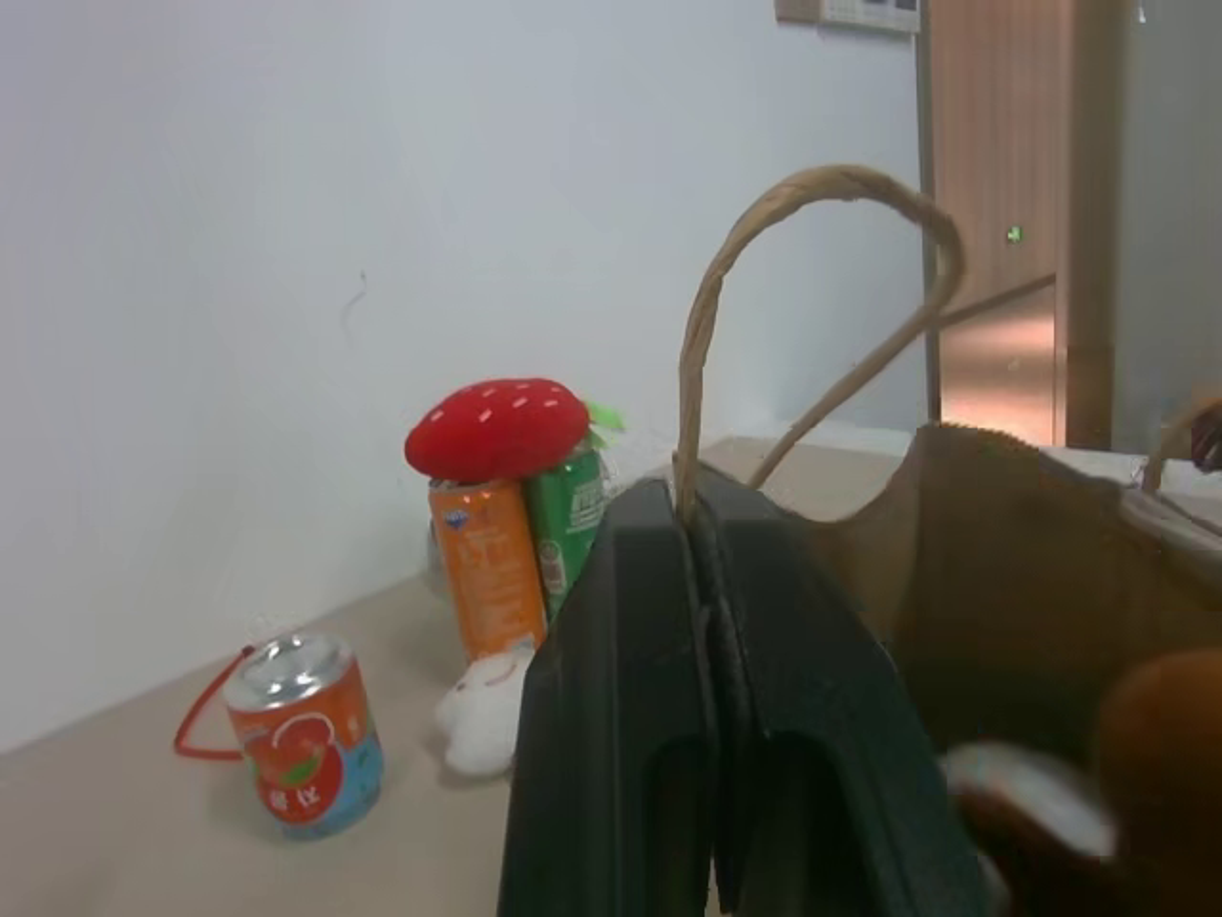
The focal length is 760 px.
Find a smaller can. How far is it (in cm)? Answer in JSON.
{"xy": [304, 736], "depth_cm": 38.0}
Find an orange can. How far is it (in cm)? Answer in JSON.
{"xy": [491, 564], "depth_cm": 47.1}
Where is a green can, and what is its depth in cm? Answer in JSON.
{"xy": [564, 526], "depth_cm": 49.5}
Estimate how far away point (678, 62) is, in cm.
84.8
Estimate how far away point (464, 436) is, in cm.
45.3
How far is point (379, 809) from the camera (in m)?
0.400
